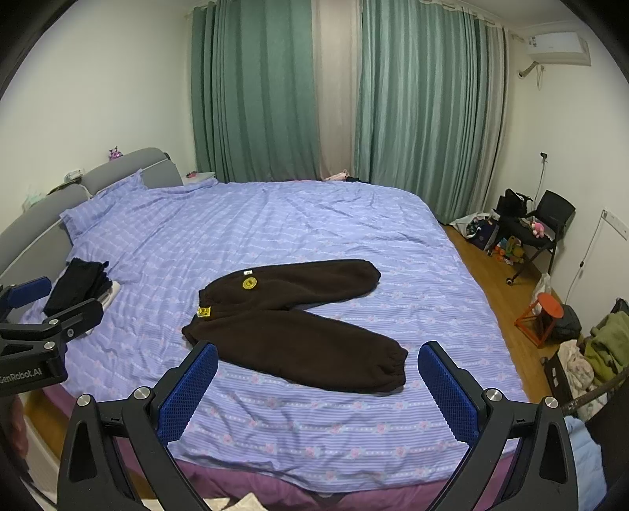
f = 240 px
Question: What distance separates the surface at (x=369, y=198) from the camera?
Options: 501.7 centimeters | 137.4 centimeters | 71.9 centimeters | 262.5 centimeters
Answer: 137.4 centimeters

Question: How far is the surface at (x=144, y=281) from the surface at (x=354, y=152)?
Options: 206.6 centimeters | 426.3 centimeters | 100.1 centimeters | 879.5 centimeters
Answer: 206.6 centimeters

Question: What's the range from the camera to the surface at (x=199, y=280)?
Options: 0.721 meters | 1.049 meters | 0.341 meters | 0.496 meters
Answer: 0.721 meters

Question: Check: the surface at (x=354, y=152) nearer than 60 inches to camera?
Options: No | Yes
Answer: No

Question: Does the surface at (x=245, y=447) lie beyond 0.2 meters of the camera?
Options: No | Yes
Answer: Yes

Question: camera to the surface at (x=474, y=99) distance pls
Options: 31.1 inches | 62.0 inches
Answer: 62.0 inches

